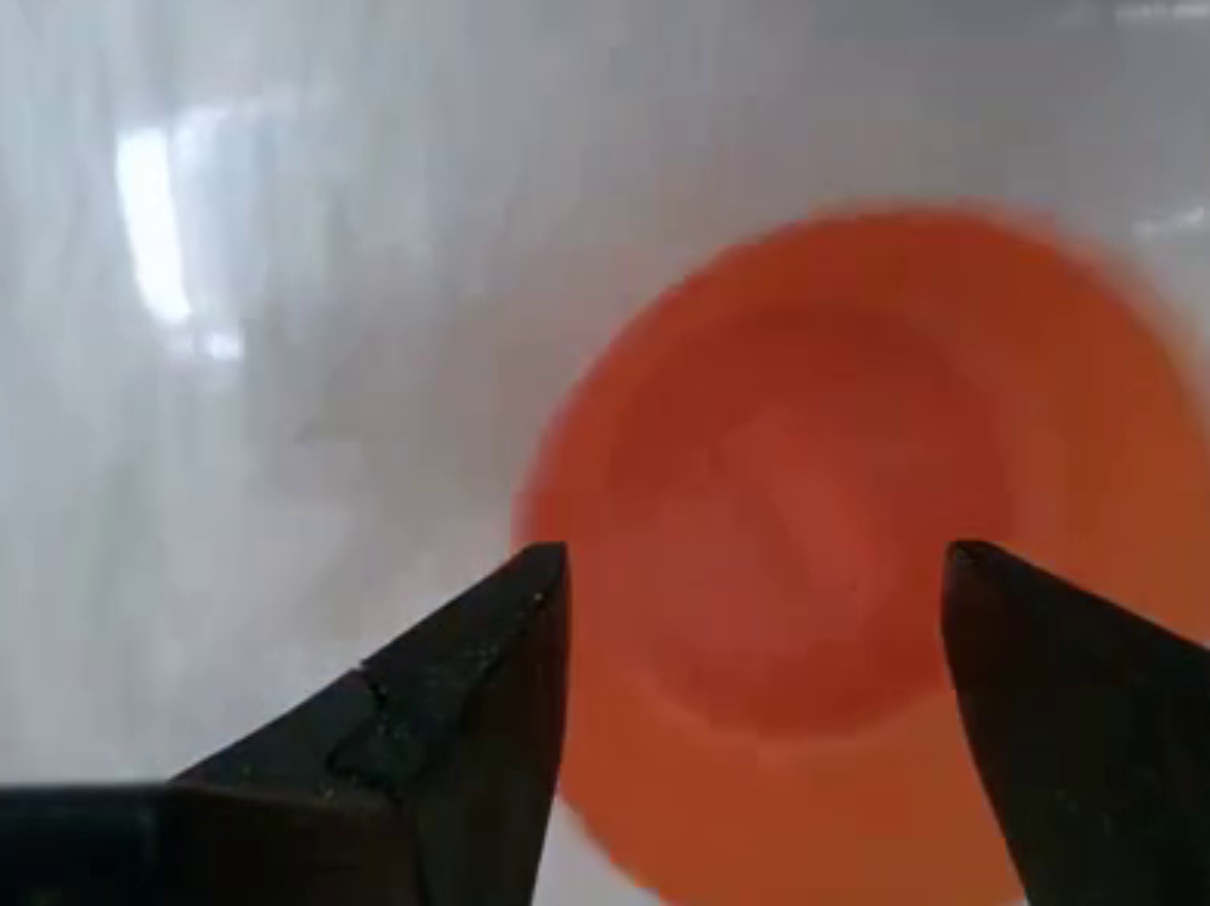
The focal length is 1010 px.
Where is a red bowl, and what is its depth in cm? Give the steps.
Location: (886, 567)
Opposite edges: (617, 864), (1098, 270)
Span in the image = √((1098 - 617)² + (864 - 270)²) = 764 px
Real span ≈ 15.3 cm
Depth = focal length · real span / span in the image = 1010 · 15.3 / 764 = 20.2 cm
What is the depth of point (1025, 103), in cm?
20.4
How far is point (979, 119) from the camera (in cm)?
20.3
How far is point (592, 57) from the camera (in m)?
0.184
